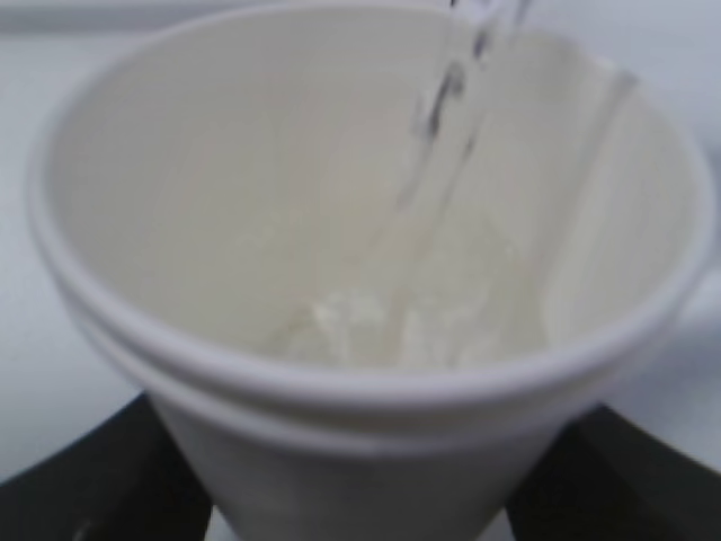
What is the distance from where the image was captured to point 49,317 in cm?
17.6

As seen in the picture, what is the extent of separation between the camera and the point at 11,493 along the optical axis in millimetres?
64

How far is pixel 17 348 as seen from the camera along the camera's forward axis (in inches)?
6.55

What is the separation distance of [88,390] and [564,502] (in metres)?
0.13

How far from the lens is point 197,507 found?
93 mm

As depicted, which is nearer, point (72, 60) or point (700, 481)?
point (700, 481)

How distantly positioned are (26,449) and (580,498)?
0.445ft

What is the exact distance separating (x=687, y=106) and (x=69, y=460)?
1.139 ft

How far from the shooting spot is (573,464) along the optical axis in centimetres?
7.7

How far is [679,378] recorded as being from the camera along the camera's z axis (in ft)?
0.56

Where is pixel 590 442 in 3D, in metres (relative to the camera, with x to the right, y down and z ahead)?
(0.032, 0.027, 0.077)

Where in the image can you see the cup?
(361, 282)

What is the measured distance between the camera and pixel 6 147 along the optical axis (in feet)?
0.83

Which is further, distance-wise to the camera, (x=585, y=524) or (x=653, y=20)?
(x=653, y=20)

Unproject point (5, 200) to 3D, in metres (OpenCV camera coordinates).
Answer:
(-0.143, -0.020, 0.222)

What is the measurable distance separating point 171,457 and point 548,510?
0.06 meters

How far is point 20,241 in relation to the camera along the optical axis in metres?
0.20

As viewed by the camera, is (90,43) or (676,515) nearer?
(676,515)
